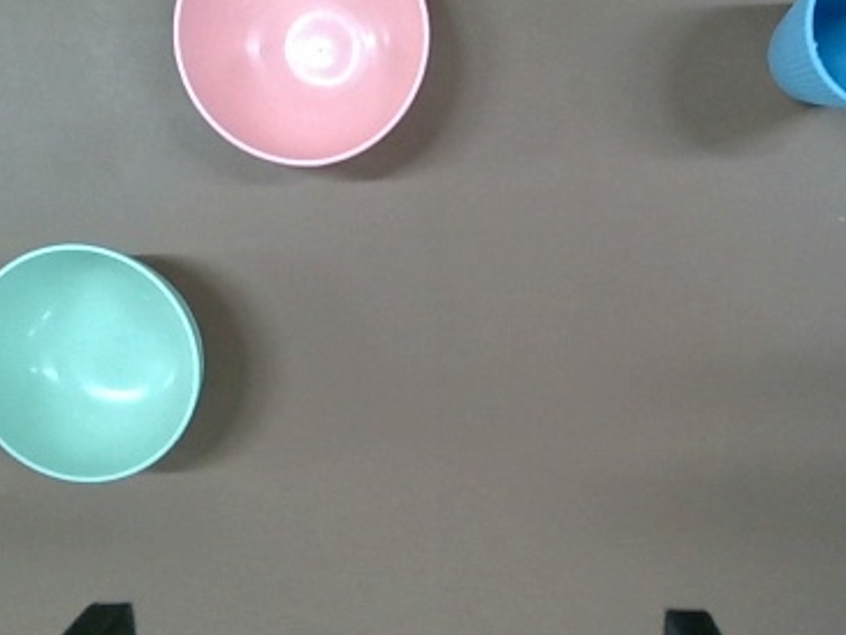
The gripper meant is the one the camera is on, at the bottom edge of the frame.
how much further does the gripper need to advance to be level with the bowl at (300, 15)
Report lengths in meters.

0.368 meters ahead.

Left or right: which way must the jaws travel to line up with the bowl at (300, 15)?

Looks like left.

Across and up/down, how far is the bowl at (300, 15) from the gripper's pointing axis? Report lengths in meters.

Move the gripper 0.080 meters to the left and 0.182 meters up.

